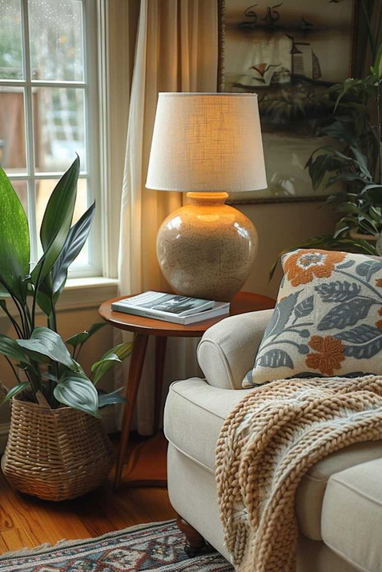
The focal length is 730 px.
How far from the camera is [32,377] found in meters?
2.38

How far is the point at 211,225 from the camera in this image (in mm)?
2434

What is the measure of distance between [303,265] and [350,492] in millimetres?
770

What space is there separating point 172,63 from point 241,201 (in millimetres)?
645

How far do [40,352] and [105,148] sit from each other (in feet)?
3.20

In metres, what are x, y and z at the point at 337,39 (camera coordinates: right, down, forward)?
(0.62, -1.05, 3.12)

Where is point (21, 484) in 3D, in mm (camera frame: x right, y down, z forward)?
(-554, 651, 2402)

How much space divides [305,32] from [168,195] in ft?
3.05

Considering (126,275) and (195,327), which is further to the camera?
(126,275)

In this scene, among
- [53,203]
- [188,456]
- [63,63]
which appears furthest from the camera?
[63,63]

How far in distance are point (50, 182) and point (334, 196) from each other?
114cm

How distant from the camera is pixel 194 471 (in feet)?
6.51

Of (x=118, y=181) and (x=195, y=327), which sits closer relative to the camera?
(x=195, y=327)

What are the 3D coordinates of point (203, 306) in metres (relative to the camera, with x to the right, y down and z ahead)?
(0.04, 0.07, 2.39)

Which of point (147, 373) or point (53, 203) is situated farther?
point (147, 373)

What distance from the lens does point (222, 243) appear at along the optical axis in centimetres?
243

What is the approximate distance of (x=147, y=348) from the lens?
287cm

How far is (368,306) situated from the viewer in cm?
198

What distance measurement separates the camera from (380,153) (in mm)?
2914

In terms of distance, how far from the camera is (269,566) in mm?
1605

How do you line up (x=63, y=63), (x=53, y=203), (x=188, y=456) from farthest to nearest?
(x=63, y=63) > (x=53, y=203) > (x=188, y=456)

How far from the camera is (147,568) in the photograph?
2.06 m

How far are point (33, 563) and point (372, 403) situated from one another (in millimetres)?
1070
